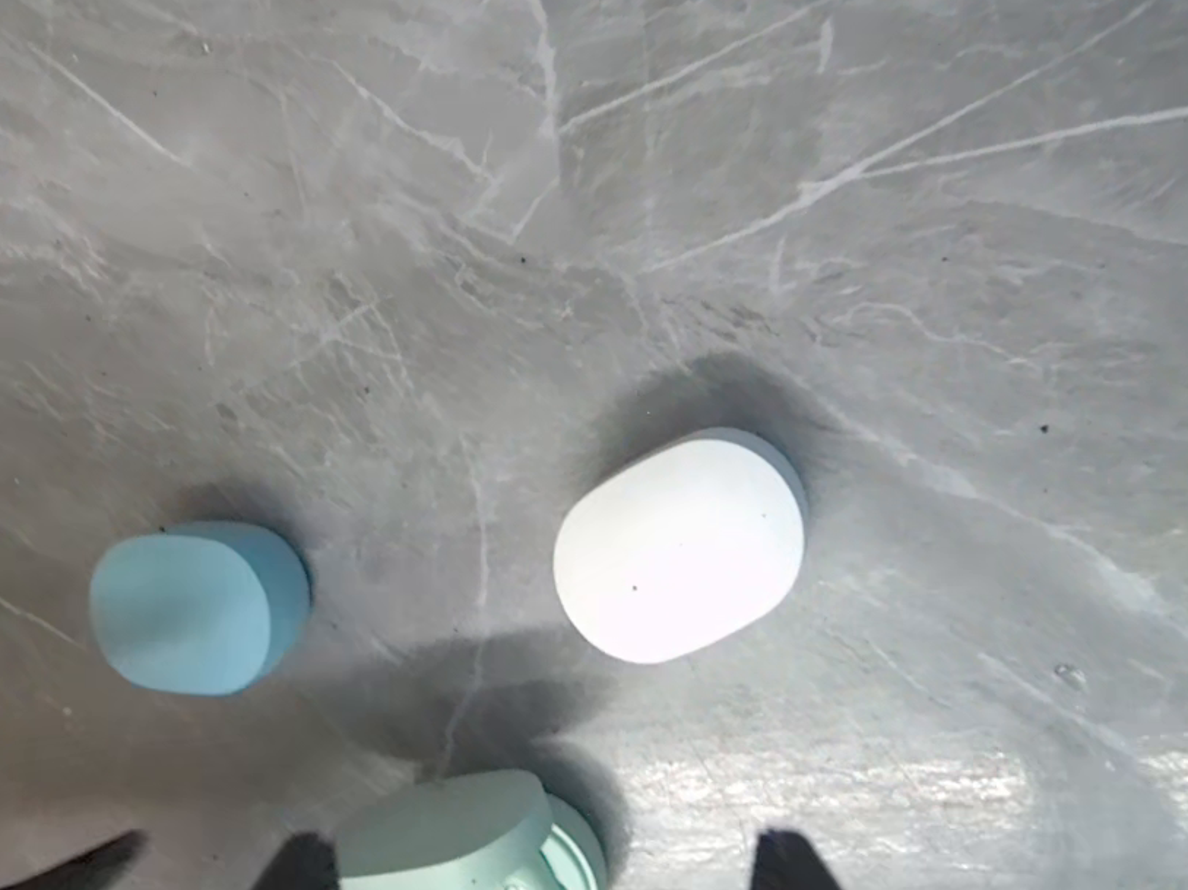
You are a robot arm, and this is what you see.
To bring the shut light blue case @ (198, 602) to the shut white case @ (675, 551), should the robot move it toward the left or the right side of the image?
right

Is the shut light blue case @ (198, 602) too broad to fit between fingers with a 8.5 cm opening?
no

